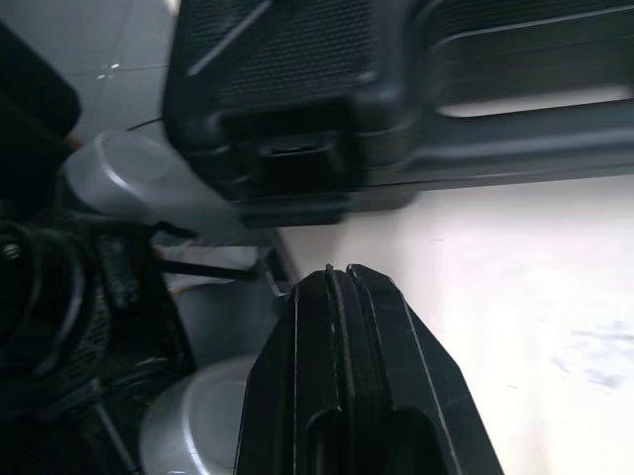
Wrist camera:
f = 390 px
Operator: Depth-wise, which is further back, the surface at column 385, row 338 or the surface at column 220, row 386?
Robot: The surface at column 220, row 386
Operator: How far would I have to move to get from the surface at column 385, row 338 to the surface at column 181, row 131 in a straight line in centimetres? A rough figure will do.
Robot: 7 cm
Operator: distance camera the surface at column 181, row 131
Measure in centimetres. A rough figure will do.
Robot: 10 cm
